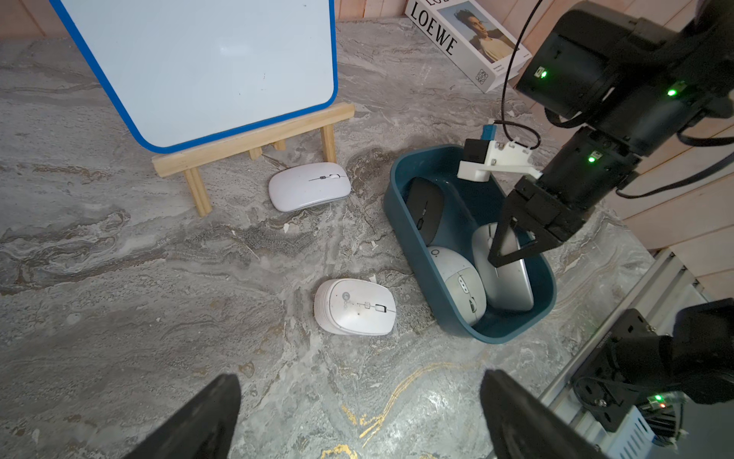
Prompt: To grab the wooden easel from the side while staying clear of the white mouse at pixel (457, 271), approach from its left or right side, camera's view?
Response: left

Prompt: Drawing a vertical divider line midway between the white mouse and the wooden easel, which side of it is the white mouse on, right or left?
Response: right

